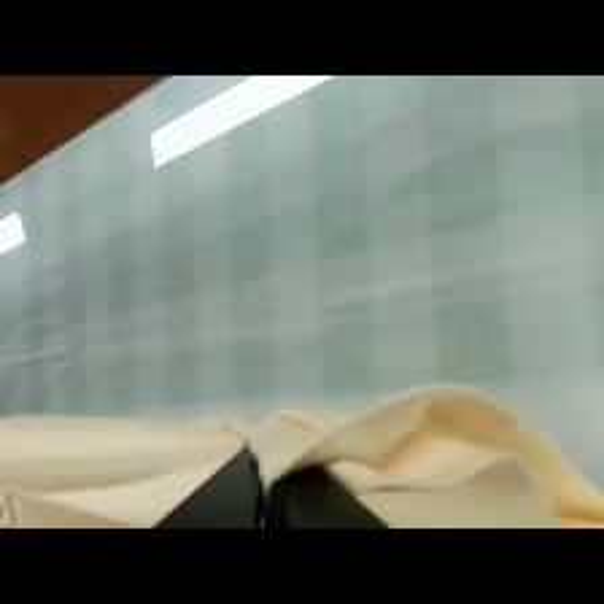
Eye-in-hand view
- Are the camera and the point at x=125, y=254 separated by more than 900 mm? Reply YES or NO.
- NO
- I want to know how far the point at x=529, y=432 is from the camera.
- ~296 mm
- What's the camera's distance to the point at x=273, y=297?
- ~413 mm
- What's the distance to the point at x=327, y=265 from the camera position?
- ~383 mm
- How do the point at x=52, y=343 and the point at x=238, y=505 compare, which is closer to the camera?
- the point at x=238, y=505
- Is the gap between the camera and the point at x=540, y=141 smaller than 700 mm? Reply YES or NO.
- YES
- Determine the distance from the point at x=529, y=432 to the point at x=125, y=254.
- ~362 mm
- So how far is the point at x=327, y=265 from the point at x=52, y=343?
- ~344 mm
